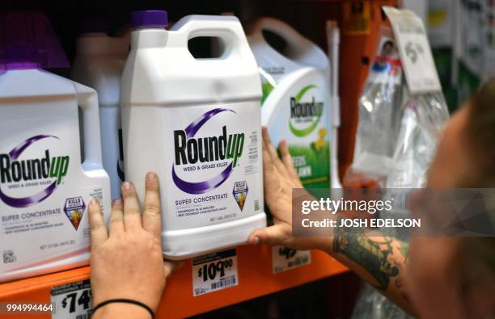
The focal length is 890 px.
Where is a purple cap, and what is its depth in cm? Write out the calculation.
Location: (149, 18)
Edge pixels: (131, 18), (167, 18)
Span in pixels = 167 − 131 = 36 px
Physical span ≈ 4.1 cm
Distance = focal length × physical span ÷ span in pixels = 890 × 4.1 ÷ 36 = 101.4 cm
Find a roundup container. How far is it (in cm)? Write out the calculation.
Location: (196, 130)
Edge pixels: (162, 11), (215, 249)
Span in pixels = √((215 − 162)² + (249 − 11)²) = 244 px
Physical span ≈ 28.1 cm
Distance = focal length × physical span ÷ span in pixels = 890 × 28.1 ÷ 244 = 102.5 cm
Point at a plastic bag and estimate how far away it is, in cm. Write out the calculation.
Location: (379, 111)
Edge pixels: (370, 178), (389, 29)
Span in pixels = √((389 − 370)² + (178 − 29)²) = 150 px
Physical span ≈ 21.7 cm
Distance = focal length × physical span ÷ span in pixels = 890 × 21.7 ÷ 150 = 128.8 cm
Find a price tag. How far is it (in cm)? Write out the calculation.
Location: (414, 51)
Edge pixels: (398, 9), (429, 91)
Span in pixels = √((429 − 398)² + (91 − 9)²) = 88 px
Physical span ≈ 12.7 cm
Distance = focal length × physical span ÷ span in pixels = 890 × 12.7 ÷ 88 = 128.4 cm
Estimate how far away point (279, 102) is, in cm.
116.2
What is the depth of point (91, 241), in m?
1.006
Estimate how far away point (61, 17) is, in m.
1.211
